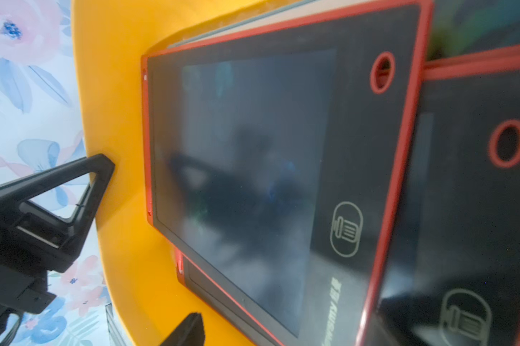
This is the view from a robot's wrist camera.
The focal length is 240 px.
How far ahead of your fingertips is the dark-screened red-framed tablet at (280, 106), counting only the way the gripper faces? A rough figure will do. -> approximately 5 cm
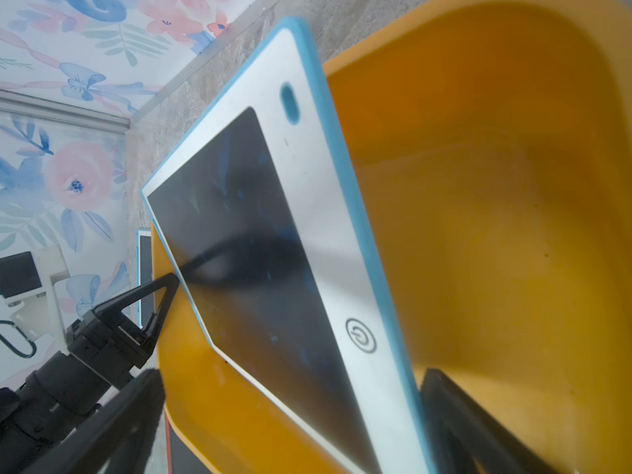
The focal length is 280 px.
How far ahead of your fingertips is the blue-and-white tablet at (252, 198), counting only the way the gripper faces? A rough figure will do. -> approximately 5 cm
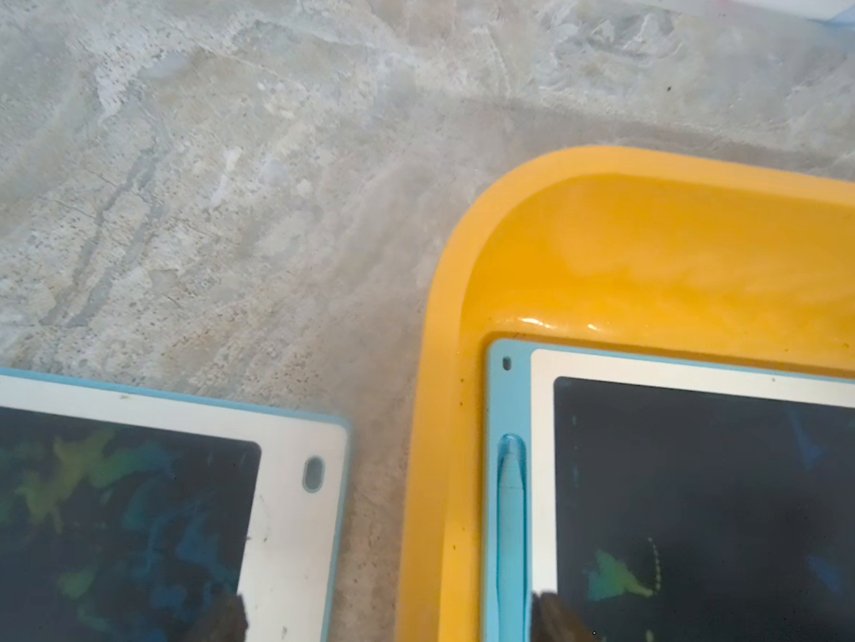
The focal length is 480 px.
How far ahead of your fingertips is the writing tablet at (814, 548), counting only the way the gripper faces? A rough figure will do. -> approximately 6 cm
